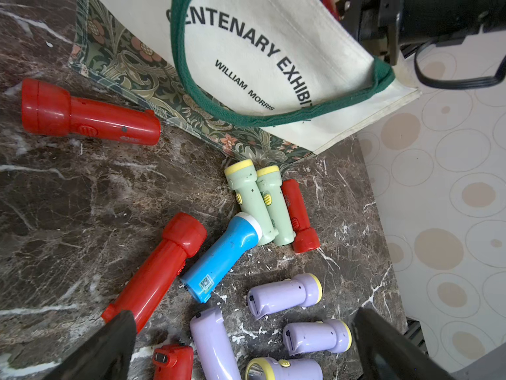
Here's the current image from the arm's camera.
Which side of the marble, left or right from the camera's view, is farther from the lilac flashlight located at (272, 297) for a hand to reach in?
left
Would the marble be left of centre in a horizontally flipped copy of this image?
no
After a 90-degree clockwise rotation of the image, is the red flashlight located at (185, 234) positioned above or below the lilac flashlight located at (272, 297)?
above
